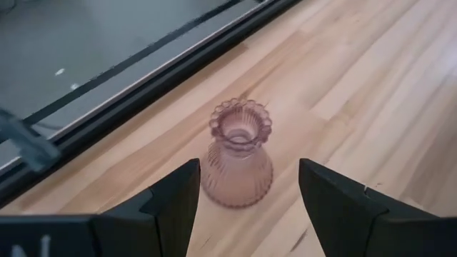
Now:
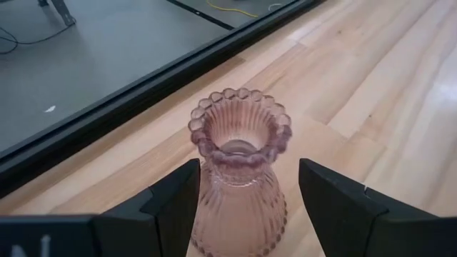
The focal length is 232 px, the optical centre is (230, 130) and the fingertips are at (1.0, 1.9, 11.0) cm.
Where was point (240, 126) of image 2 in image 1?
[241, 121]
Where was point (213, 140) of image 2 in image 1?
[224, 132]
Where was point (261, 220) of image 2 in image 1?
[253, 180]
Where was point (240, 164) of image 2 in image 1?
[239, 150]
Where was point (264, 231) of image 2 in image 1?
[255, 187]
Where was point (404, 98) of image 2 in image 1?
[380, 85]
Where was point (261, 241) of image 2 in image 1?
[253, 194]
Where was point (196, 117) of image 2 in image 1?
[214, 118]
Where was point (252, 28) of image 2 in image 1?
[256, 17]
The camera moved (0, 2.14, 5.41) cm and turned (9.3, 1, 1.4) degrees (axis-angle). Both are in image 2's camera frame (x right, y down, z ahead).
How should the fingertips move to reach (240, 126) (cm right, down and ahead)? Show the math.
Same point in image 1: (241, 121)
Lens distortion: small
Corrected for the turn = (241, 121) rotated by (-9.3, -1, -1.4) degrees = (237, 159)
Disparity in y = 159 - 126 = 33 px
Pixels from centre = 159 - 130 = 29 px
Depth = (focal length · move down - pixels from centre · move ahead) / disparity = (232 · 2.14 - 29 · 5.41) / 33 = (496.48 - 156.89) / 33 = 339.59 / 33 = 10.3 cm
Right of the camera = (x - centre x) · depth / focal length = (240 - 230) · 10.3 / 232 = 0.4 cm
Down from the camera = (y - centre y) · depth / focal length = (126 - 130) · 10.3 / 232 = -0.2 cm
From the fingertips = (right, down, depth) - fingertips = (0.4, -0.2, 10.3) - (1.0, 1.9, 11.0) = (-0.6, -2.1, -0.7) cm
Would the fingertips close on that exact spot? no
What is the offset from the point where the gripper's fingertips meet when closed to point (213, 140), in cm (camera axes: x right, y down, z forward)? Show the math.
Same point in image 1: (224, 132)
Lens distortion: small
Corrected for the turn = (224, 132) rotated by (-9.3, -1, -1.4) degrees = (220, 170)
Disparity in y = 170 - 140 = 30 px
Pixels from centre = 170 - 130 = 40 px
Depth = (focal length · move down - pixels from centre · move ahead) / disparity = (232 · 2.14 - 40 · 5.41) / 30 = (496.48 - 216.4) / 30 = 280.08 / 30 = 9.3 cm
Right of the camera = (x - centre x) · depth / focal length = (213 - 230) · 9.3 / 232 = -0.7 cm
Down from the camera = (y - centre y) · depth / focal length = (140 - 130) · 9.3 / 232 = 0.4 cm
From the fingertips = (right, down, depth) - fingertips = (-0.7, 0.4, 9.3) - (1.0, 1.9, 11.0) = (-1.7, -1.5, -1.7) cm
Would the fingertips close on that exact spot? no
